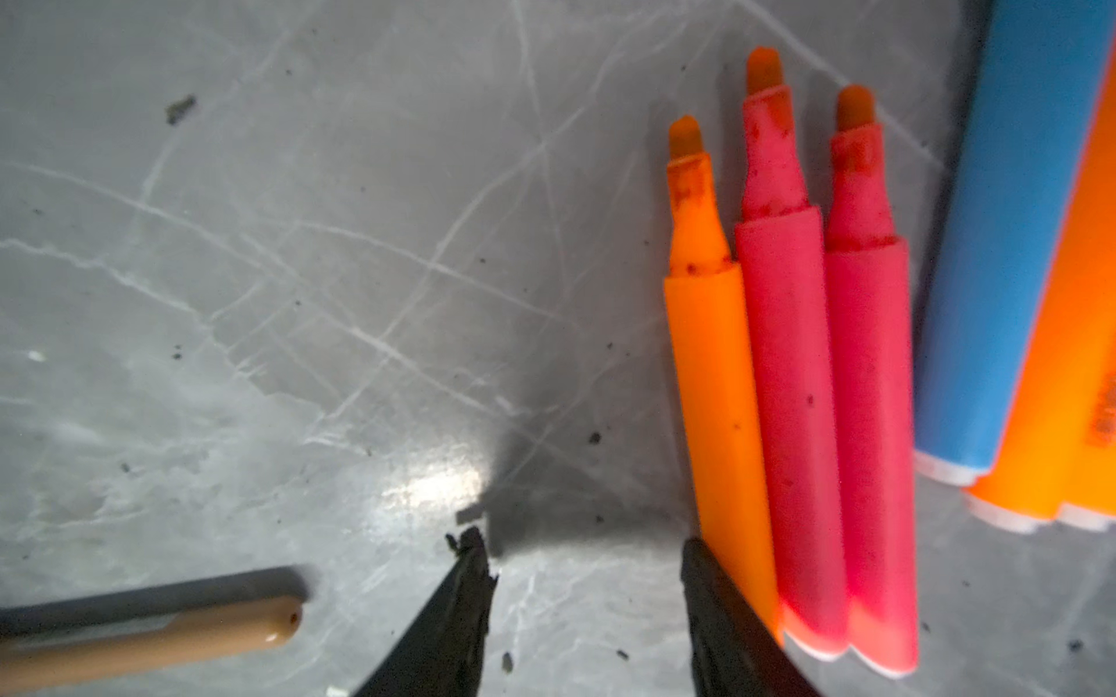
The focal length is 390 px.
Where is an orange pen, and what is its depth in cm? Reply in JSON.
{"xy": [703, 284], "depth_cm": 7.0}
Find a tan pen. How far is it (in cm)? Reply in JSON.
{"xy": [125, 647], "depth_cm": 9.6}
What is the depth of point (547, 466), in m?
0.094
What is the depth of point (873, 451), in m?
0.077
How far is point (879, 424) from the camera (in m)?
0.076
